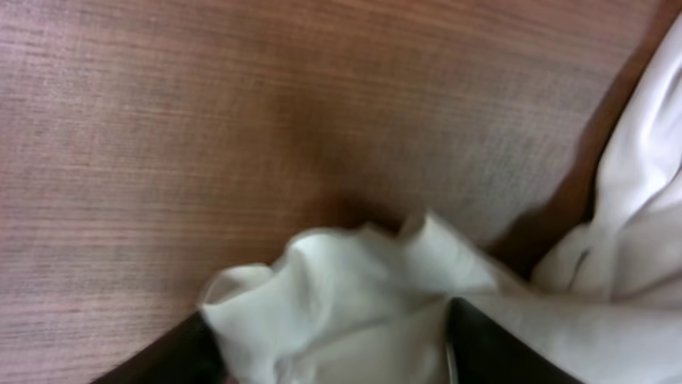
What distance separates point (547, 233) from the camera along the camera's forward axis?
123mm

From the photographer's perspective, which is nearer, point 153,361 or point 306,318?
point 153,361

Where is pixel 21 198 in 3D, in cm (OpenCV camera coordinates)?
(-7.4, 0.1, 7.9)

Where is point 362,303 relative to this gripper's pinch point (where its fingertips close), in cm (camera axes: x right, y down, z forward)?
(0.7, -0.4, -0.1)

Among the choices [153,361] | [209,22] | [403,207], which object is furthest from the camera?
[403,207]

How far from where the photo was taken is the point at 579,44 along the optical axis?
0.110 m

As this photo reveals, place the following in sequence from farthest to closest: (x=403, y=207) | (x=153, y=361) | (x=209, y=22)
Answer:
(x=403, y=207), (x=209, y=22), (x=153, y=361)

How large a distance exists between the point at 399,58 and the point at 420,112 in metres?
0.016

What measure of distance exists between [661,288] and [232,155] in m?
0.134

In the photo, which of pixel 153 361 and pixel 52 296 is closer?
pixel 153 361

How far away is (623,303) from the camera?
108 millimetres

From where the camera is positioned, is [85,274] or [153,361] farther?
[85,274]

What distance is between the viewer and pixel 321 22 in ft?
0.291

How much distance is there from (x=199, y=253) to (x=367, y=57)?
6.9 centimetres

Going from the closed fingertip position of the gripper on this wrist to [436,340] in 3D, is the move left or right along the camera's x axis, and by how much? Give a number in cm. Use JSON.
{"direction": "right", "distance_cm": 2.7}

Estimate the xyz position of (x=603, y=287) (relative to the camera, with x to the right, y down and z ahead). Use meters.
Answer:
(0.084, 0.030, 0.110)

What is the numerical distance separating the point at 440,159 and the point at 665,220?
0.078 metres

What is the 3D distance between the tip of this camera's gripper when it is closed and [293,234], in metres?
0.026

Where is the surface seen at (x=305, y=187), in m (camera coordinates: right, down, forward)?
(-0.010, -0.002, 0.096)

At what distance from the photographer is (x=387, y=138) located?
0.327 ft

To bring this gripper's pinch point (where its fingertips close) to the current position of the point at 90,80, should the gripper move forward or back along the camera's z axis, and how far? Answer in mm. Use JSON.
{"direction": "back", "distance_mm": 17}

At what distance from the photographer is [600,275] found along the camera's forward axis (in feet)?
0.364

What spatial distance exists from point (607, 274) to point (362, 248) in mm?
83

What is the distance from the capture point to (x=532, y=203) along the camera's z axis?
4.65 inches

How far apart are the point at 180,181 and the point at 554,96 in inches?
4.59

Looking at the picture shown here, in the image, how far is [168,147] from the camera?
85 mm

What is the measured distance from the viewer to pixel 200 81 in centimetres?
8.4
